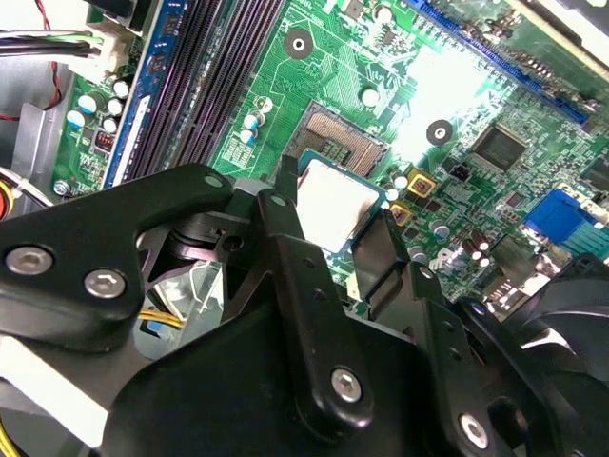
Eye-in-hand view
**How far back from the lens is the cpu at [334, 202]?**
around 5.8 inches

**What's the 3D distance the bare socket at [344, 133] to the cpu at [334, 202]?**
around 1.7 inches

**From the camera's point of view, is pixel [517, 240] or the bare socket at [344, 133] farther away?**
pixel [517, 240]

**Let me know the depth of pixel [78, 46].**
around 5.2 inches

